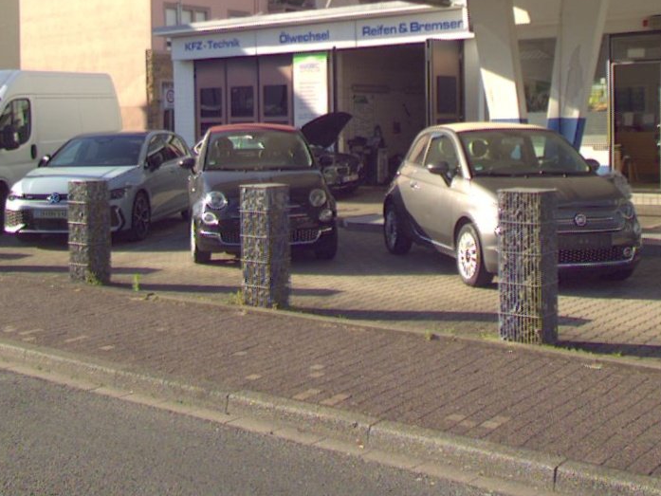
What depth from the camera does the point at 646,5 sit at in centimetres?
1613

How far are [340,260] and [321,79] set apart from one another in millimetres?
11862

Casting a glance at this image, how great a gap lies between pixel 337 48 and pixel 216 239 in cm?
1231

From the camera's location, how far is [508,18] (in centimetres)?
1215

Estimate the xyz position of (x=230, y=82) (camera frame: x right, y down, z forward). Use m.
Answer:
(-2.55, -4.09, 23.83)

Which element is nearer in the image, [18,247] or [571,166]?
[571,166]

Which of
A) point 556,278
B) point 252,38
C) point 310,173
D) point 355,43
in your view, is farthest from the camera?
point 252,38

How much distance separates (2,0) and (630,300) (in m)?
31.3

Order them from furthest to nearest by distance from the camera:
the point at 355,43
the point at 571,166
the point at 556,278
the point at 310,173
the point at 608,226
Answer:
the point at 355,43 → the point at 310,173 → the point at 571,166 → the point at 608,226 → the point at 556,278

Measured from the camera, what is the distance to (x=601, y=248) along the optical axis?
336 inches

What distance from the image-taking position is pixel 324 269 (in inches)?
398

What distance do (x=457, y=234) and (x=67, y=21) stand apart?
124 feet

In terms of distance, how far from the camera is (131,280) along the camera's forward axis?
383 inches

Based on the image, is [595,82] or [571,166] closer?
[571,166]

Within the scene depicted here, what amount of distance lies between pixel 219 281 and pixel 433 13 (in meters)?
12.0

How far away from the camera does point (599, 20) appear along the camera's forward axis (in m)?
11.5

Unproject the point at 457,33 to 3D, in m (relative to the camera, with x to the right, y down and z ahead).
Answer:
(2.64, -4.34, 19.58)

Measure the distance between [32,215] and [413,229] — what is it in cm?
490

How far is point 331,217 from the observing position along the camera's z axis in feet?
33.6

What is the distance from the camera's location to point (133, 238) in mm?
12337

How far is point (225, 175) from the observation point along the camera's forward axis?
10.4 metres

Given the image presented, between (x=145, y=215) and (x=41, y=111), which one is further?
(x=41, y=111)

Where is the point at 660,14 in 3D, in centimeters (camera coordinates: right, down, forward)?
(575, -396, 1653)
